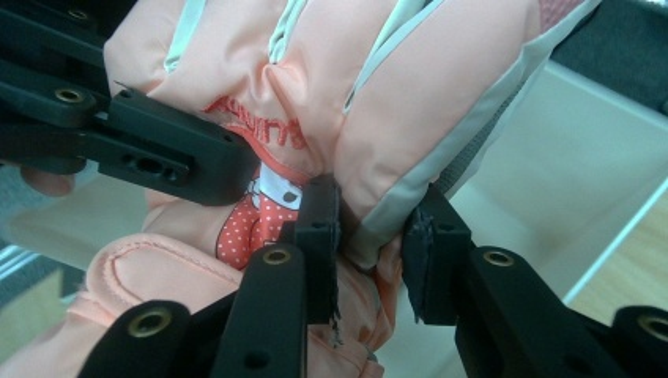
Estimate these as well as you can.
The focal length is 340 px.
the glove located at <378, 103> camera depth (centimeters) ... 9.1
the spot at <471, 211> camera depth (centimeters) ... 30.2
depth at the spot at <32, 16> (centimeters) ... 9.5
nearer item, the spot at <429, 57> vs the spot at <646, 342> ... spot at <646, 342>
